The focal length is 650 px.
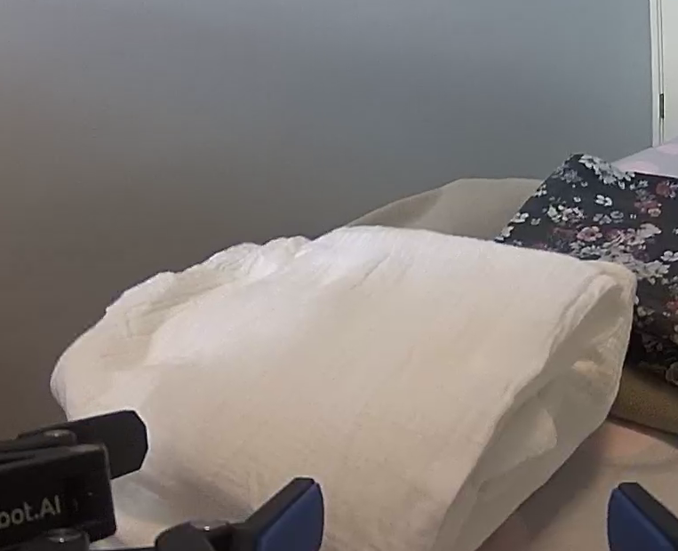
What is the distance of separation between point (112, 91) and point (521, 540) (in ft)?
4.175

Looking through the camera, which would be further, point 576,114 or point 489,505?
point 576,114

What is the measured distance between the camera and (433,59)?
177.4 cm

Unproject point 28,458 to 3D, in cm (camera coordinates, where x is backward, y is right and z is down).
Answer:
(-11.5, -6.1, 3.3)

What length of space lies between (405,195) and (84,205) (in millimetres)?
870

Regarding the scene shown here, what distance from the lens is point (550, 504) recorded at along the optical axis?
1.343ft

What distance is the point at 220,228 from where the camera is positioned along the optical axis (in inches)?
61.90

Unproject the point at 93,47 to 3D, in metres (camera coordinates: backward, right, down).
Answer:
(-1.301, -0.536, -0.486)

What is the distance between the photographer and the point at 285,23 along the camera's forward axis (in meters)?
1.524

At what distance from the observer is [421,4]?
1709mm

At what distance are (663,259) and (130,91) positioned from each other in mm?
1187

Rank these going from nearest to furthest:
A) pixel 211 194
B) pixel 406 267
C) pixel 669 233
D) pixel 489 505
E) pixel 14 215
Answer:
pixel 489 505
pixel 406 267
pixel 669 233
pixel 14 215
pixel 211 194

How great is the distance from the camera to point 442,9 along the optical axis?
174.6cm

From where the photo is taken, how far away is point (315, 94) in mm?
1618

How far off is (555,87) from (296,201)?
0.985m

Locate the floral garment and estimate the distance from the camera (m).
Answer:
(666, 260), 0.524 m

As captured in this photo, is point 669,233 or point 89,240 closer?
point 669,233

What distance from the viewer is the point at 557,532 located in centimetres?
38.5

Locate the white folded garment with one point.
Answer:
(346, 358)
